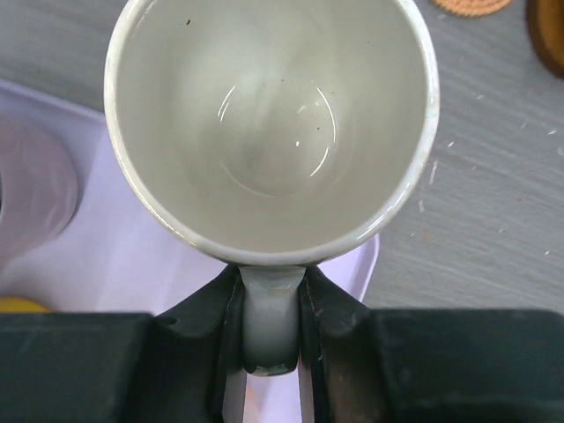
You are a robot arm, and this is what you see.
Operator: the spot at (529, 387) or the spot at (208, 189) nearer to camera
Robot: spot at (529, 387)
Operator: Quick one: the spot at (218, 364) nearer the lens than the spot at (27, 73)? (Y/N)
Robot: Y
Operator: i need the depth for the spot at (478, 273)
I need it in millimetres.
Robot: 271
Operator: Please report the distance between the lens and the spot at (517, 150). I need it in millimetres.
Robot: 265
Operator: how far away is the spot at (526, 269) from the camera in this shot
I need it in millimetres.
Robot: 277
